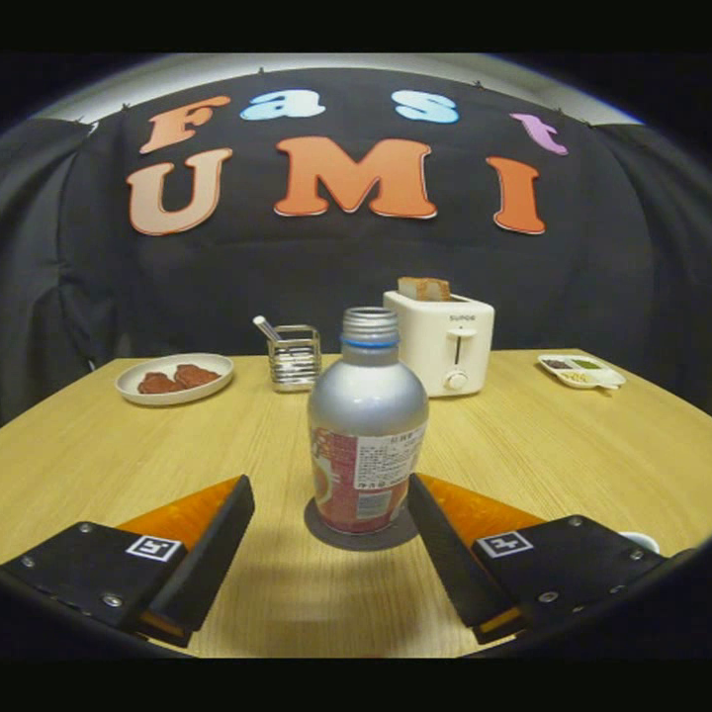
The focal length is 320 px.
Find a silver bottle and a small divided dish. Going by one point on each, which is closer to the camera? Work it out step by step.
Silver bottle: at (367, 415), depth ≈ 16.4 cm
Small divided dish: at (580, 370), depth ≈ 49.5 cm
Compare the depths: 16.4 < 49.5
Closer: silver bottle
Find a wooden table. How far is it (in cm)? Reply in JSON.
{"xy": [94, 456], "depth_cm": 32.2}
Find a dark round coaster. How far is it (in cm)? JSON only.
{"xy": [326, 531], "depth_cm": 23.1}
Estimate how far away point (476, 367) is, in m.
0.446
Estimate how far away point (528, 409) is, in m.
0.410
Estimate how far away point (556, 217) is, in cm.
60.8
